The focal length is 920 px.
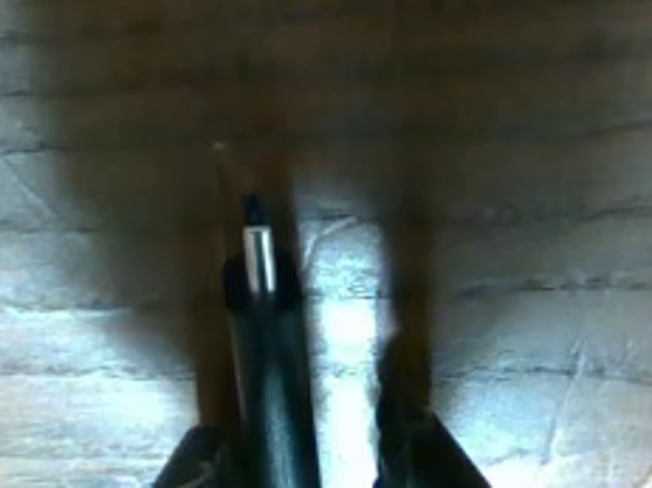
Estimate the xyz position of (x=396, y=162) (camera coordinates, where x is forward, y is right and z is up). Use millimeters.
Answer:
(79, 6, 7)

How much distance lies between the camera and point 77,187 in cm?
8.1

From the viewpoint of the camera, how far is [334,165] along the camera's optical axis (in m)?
0.079

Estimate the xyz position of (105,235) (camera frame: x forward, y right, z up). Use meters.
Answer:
(0.083, -0.020, 0.001)

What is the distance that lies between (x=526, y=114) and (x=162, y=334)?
4.0 cm

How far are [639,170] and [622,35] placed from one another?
13 millimetres

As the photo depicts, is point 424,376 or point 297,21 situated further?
point 424,376

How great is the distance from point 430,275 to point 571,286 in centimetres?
1.3

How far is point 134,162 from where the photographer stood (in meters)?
0.079

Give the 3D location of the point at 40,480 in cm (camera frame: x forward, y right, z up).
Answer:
(10.2, -3.1, -2.6)

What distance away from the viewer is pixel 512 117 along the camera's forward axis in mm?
76

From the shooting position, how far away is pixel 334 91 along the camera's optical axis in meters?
0.075

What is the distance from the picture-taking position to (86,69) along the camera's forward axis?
7.4 cm

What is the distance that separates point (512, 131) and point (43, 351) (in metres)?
0.050

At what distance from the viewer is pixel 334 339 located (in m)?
0.090

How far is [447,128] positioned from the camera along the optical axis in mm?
77

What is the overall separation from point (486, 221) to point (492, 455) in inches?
1.15

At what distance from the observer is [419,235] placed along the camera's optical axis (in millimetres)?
83

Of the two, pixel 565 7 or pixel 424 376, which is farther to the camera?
pixel 424 376

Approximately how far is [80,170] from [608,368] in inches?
2.11
